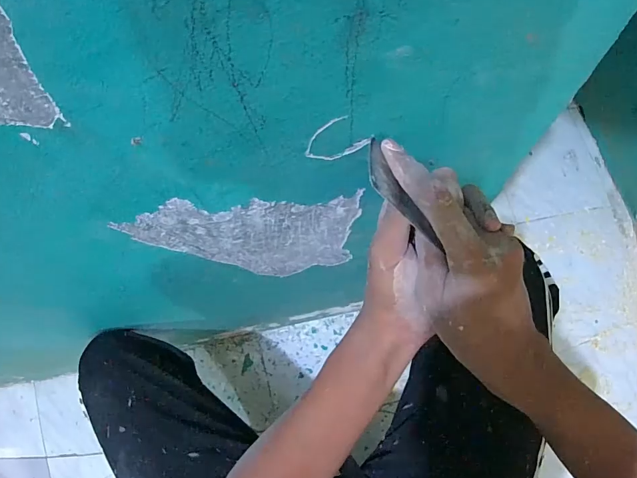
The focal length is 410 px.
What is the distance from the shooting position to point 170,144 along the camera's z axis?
191 mm

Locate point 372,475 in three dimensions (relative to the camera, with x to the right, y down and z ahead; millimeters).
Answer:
(56, 259, 395)

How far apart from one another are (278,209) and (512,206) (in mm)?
745

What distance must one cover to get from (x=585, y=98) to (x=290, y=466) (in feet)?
3.722

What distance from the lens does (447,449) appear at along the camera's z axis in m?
0.373

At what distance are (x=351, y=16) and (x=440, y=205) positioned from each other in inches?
4.20

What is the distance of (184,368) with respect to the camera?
20.82 inches

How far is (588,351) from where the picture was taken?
741 mm

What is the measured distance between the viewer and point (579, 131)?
3.001 feet

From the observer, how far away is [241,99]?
17.6 cm

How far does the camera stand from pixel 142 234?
0.274 meters

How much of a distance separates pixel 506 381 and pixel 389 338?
0.089 metres

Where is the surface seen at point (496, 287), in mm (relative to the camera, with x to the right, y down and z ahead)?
(99, 26, 213)

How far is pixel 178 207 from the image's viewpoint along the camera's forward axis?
258mm

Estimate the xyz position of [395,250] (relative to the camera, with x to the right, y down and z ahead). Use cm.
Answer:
(4.9, 0.7, 26.0)

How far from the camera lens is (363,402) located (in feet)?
0.963

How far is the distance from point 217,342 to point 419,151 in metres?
0.658
